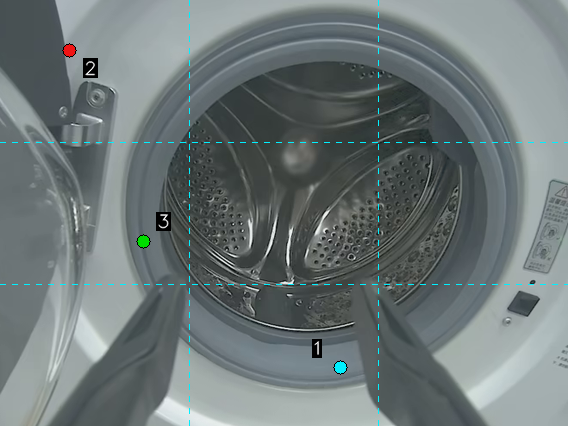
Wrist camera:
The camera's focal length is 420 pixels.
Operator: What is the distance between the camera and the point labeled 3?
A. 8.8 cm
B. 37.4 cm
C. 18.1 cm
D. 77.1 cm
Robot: B
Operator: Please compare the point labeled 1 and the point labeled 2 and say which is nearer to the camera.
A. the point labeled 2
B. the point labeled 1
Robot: A
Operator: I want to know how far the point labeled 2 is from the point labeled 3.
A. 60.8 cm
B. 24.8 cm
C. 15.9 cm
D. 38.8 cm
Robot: C
